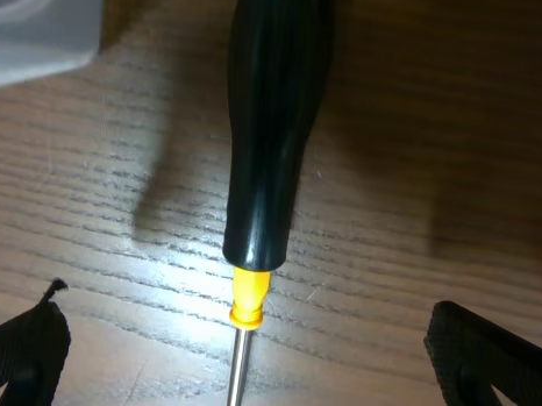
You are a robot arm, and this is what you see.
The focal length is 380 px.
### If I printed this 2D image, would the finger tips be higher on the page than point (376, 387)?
Yes.

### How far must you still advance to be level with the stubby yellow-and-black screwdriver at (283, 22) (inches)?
0.6 inches.

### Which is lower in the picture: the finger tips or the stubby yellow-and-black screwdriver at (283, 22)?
The finger tips.

